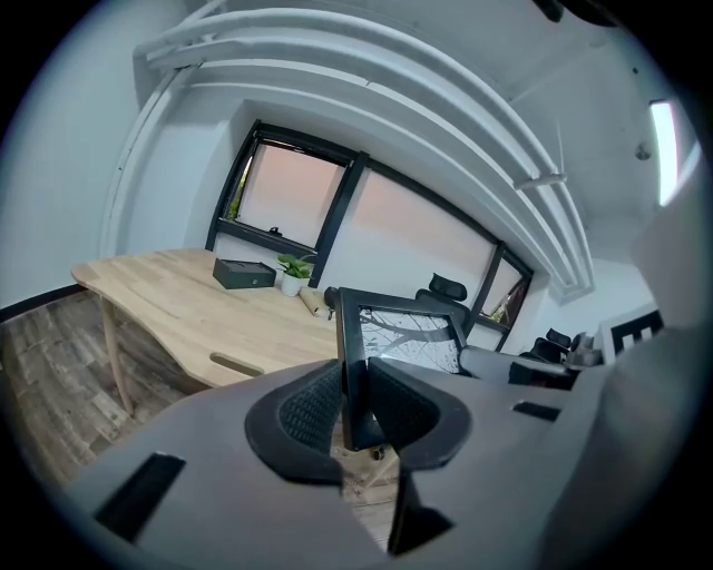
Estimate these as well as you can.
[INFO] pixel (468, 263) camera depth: 1.52 m
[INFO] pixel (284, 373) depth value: 0.08 m
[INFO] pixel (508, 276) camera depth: 1.70 m
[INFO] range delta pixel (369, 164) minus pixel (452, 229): -0.27 m
